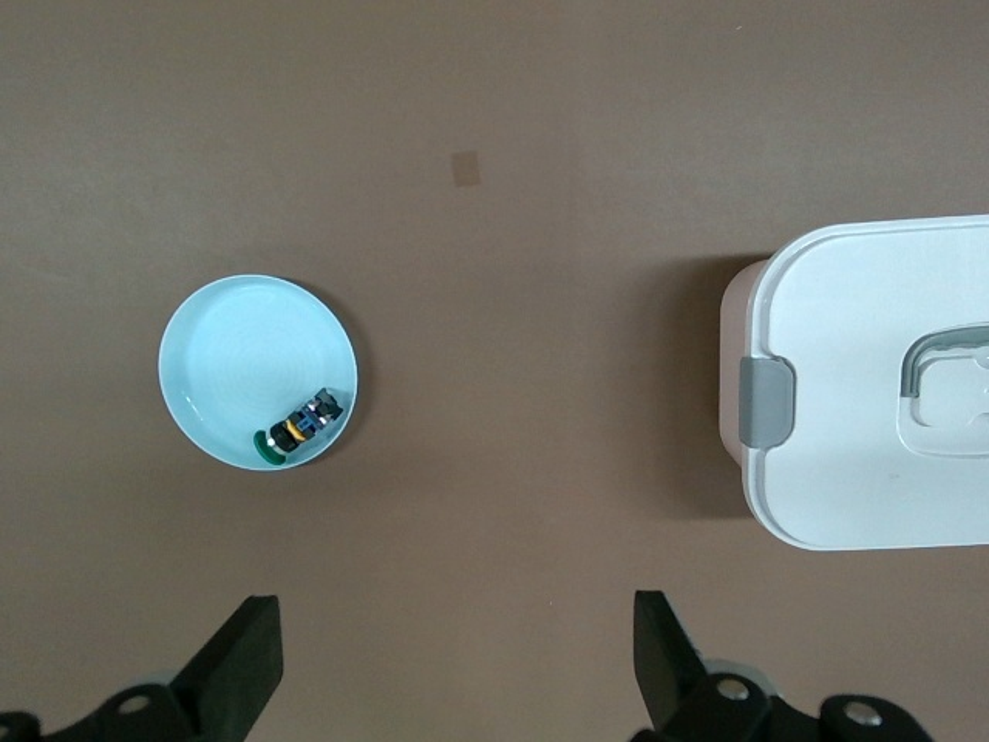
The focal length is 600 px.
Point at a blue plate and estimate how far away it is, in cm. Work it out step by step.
Position in the image: (252, 343)
Edges: (159, 372), (356, 372)
Apparent size = 356 − 159 = 197 px
True size ≈ 18.5 cm
Distance from the camera = focal length × true size ÷ apparent size = 600 × 18.5 ÷ 197 = 56.3 cm
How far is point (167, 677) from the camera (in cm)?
63.1
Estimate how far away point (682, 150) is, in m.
0.533
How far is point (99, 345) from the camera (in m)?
0.569
